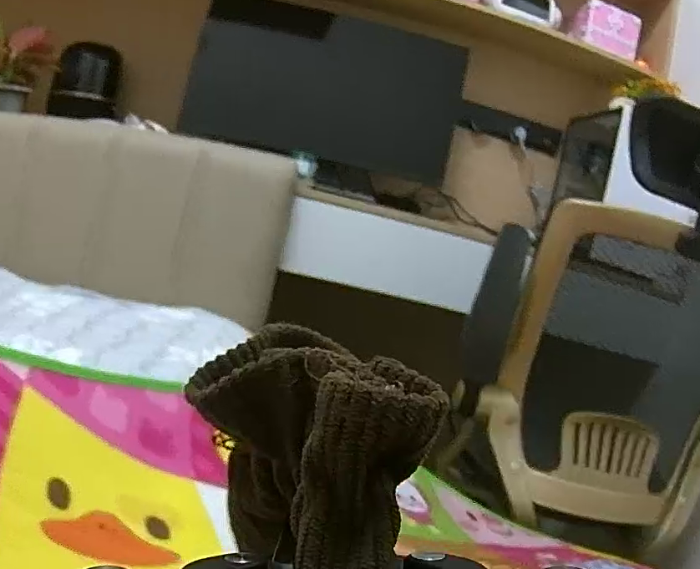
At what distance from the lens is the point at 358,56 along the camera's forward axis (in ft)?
5.292

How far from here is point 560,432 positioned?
96.3 centimetres

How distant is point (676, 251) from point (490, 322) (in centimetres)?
30.2

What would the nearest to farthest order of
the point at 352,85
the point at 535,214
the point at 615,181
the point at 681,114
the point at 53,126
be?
the point at 681,114
the point at 53,126
the point at 615,181
the point at 352,85
the point at 535,214

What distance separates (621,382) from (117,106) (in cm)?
147.2

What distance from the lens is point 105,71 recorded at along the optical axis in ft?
5.259

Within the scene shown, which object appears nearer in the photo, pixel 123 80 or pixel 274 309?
pixel 274 309

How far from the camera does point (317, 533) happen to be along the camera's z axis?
105mm

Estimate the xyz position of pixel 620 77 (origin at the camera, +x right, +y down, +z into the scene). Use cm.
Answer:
(79.5, -64.2, 168.9)

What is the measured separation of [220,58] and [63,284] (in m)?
0.753

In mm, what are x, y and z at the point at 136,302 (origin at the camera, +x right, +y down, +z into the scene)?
(-402, 27, 1146)

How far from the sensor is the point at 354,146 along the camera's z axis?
160.3cm

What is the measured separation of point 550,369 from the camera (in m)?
0.971

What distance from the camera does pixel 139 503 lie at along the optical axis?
449mm

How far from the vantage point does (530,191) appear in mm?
1837

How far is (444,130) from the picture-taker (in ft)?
5.381

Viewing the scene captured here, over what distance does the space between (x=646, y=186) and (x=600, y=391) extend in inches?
13.45

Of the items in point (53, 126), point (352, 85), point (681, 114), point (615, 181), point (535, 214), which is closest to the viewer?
point (681, 114)

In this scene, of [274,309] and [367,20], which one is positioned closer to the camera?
[274,309]

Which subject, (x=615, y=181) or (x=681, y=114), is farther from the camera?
(x=615, y=181)

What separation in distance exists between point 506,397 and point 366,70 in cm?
101.5

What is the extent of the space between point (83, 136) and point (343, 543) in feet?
3.997

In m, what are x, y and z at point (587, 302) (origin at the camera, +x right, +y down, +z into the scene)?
(0.369, 0.021, 0.933)
